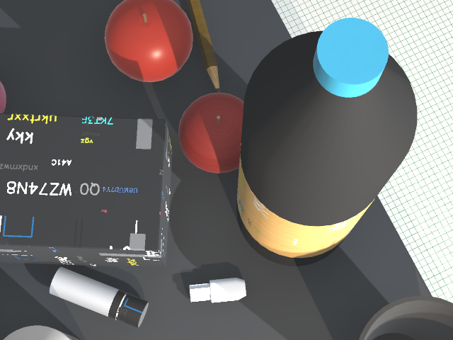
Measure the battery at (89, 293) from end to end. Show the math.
True size ≈ 7.2 cm
Endpoints: (52, 279), (144, 315)
Size in the image = √((144 - 52)² + (315 - 279)²) = 99 px
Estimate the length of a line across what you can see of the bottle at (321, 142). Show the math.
True size ≈ 8.8 cm
Endpoints: (247, 87), (382, 188)
Size in the image = √((382 - 247)² + (188 - 87)²) = 169 px
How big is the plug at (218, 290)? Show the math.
True size ≈ 4.1 cm
Endpoints: (189, 293), (245, 288)
Size in the image = √((245 - 189)² + (293 - 288)²) = 56 px
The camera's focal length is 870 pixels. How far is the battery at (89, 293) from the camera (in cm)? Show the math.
Distance from the camera = focal length × true size / size in the image = 870 × 7.2 / 99 = 63.3 cm
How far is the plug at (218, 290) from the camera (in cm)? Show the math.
Distance from the camera = focal length × true size / size in the image = 870 × 4.1 / 56 = 63.7 cm
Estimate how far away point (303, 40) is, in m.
0.427
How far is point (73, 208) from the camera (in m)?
0.582
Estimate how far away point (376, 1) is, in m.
1.646
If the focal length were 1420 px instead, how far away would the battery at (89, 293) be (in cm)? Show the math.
Distance from the camera = focal length × true size / size in the image = 1420 × 7.2 / 99 = 103.3 cm
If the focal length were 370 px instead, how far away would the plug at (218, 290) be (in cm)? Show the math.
Distance from the camera = focal length × true size / size in the image = 370 × 4.1 / 56 = 27.1 cm
